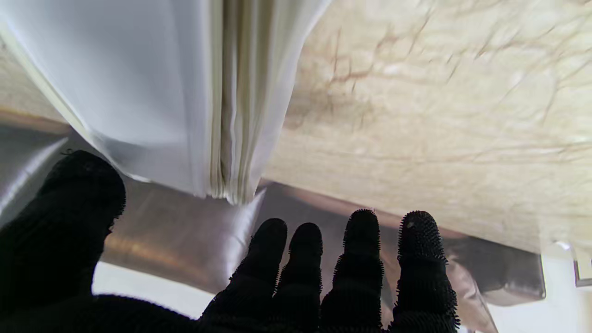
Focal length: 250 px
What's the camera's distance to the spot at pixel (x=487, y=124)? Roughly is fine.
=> 23 centimeters.
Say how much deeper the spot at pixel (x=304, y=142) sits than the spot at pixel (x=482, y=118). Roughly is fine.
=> 12 centimeters.
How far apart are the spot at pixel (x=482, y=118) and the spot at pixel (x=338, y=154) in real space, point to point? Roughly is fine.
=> 16 centimeters.
